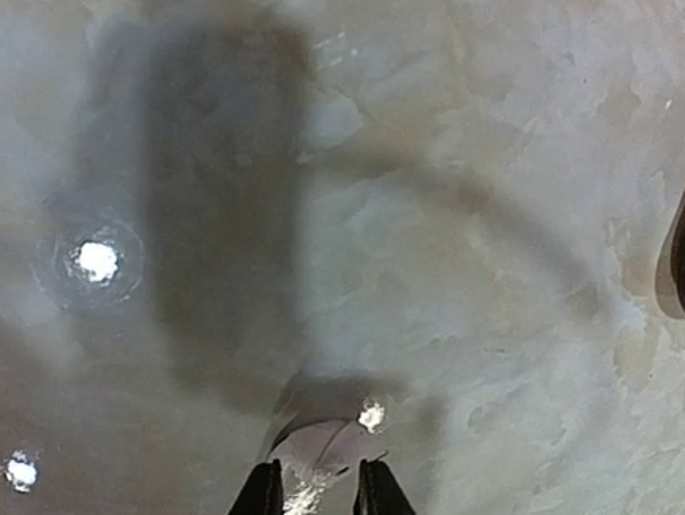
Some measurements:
the point at (673, 299) camera range: 5 inches
measured distance the point at (673, 299) to the point at (349, 174): 4 inches
the point at (389, 449) observed depth: 5 inches
the point at (299, 141) depth from viewpoint: 4 inches
